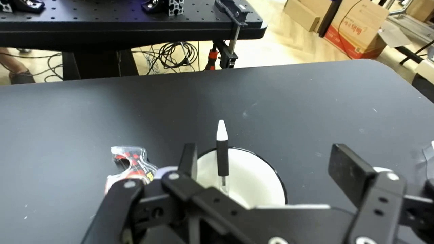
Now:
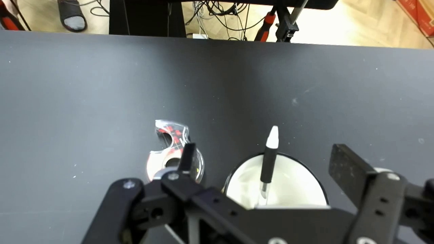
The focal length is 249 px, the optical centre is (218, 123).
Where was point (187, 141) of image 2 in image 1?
[146, 162]
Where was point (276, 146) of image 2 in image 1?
[226, 138]
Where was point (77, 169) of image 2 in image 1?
[29, 210]
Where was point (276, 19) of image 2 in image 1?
[218, 53]
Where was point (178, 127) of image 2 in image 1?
[135, 151]
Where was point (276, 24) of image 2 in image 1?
[219, 57]
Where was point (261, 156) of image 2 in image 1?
[215, 152]
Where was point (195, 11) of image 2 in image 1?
[150, 67]
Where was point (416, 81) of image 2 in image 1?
[345, 84]
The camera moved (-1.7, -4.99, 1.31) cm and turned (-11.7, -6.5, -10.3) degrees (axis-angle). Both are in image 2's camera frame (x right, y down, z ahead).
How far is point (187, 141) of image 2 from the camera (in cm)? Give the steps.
In image 1: (146, 162)
Lens distortion: small
Without the rotation = (146, 162) rotated by (11.7, 6.5, 10.3) degrees = (175, 100)
Disparity in y = 100 - 141 = -41 px
Pixels from centre = 100 - 123 = -23 px
Depth = (focal length * move down - pixels from centre * move ahead) / disparity = (249 * (-4.99) - (-23) * 1.31) / (-41) = (-1242.51 - (-30.13)) / (-41) = -1212.38 / (-41) = 29.6 cm
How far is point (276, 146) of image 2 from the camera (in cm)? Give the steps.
In image 1: (226, 138)
Lens distortion: small
Without the rotation = (226, 138) rotated by (11.7, 6.5, 10.3) degrees = (256, 91)
Disparity in y = 91 - 146 = -55 px
Pixels from centre = 91 - 123 = -32 px
Depth = (focal length * move down - pixels from centre * move ahead) / disparity = (249 * (-4.99) - (-32) * 1.31) / (-55) = (-1242.51 - (-41.92)) / (-55) = -1200.59 / (-55) = 21.8 cm
